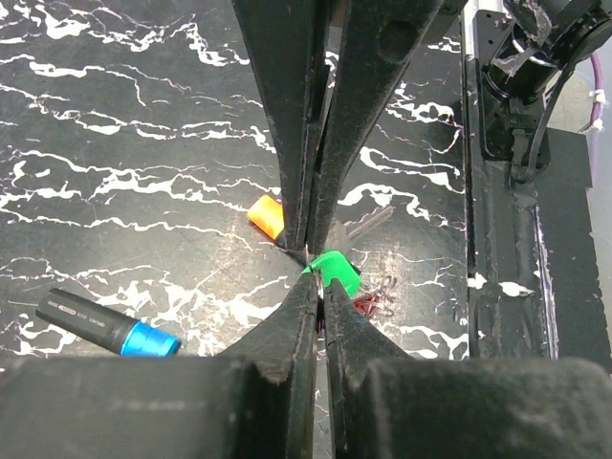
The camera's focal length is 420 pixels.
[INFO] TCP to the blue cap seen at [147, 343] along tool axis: 4.7 centimetres
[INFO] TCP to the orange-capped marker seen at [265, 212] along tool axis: 15.1 centimetres
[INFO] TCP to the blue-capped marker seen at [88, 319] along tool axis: 6.1 centimetres
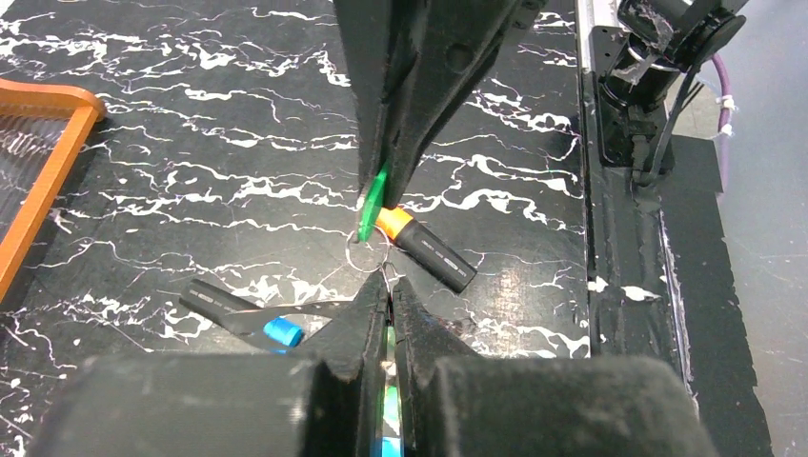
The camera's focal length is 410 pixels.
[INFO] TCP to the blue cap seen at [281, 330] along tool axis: 6.4 centimetres
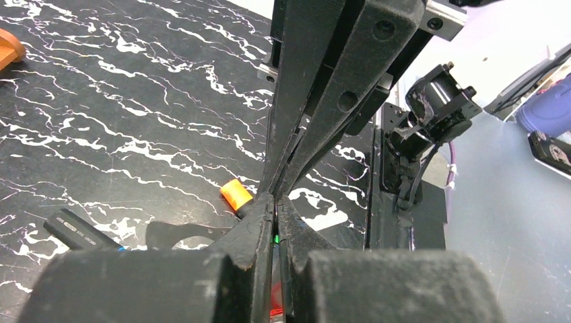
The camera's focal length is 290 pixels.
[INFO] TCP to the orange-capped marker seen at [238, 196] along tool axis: 10.7 centimetres
